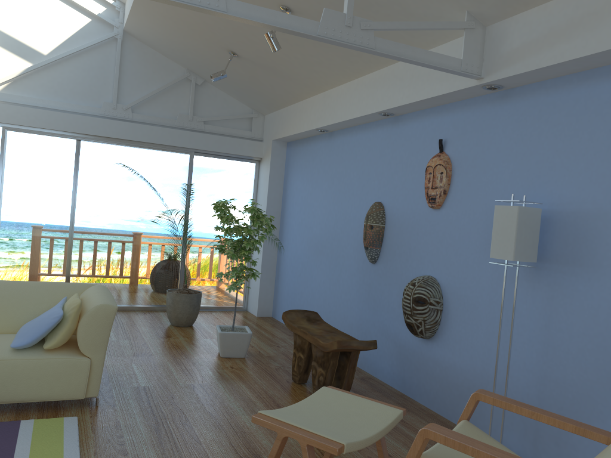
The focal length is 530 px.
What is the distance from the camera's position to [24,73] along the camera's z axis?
571cm

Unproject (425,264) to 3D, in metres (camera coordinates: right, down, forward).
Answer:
(0.90, 0.26, 3.94)

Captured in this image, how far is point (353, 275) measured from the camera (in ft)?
16.1

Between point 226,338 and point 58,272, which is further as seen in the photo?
point 58,272

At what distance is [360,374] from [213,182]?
329cm

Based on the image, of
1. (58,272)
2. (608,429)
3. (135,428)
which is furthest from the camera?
(58,272)

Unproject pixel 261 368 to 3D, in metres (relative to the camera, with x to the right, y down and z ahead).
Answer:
(-0.37, 1.16, 4.41)

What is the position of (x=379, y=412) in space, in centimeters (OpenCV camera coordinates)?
(35, 86, 246)

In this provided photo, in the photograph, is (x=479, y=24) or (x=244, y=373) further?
(x=244, y=373)

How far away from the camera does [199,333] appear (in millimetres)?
5461

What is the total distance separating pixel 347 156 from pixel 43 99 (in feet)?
11.2

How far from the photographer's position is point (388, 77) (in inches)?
166

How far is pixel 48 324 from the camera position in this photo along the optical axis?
316 centimetres

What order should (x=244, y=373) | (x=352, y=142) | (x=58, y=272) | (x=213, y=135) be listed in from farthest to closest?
(x=213, y=135) → (x=58, y=272) → (x=352, y=142) → (x=244, y=373)

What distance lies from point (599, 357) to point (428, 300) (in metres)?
1.25

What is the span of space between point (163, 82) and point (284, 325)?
3241 millimetres

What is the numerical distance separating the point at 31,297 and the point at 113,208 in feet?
8.57

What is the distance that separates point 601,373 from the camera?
103 inches

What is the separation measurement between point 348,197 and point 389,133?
83 centimetres

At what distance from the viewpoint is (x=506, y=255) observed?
114 inches

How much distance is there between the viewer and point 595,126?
275 centimetres

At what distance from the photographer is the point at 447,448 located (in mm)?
2036

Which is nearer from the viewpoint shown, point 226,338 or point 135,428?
point 135,428
